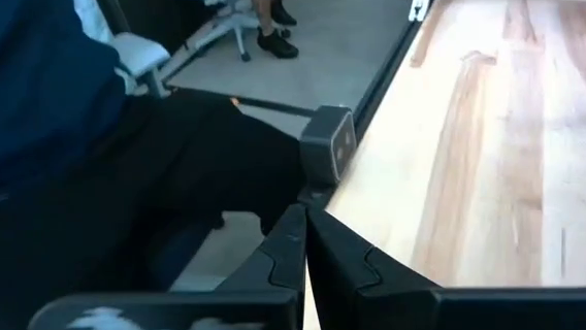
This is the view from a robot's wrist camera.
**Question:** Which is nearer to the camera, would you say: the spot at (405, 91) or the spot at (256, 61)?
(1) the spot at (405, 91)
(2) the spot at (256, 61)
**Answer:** (1) the spot at (405, 91)

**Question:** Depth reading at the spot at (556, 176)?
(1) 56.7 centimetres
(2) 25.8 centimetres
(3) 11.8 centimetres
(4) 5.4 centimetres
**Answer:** (2) 25.8 centimetres

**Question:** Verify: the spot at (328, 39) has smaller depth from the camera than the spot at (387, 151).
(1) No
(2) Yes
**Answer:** (1) No

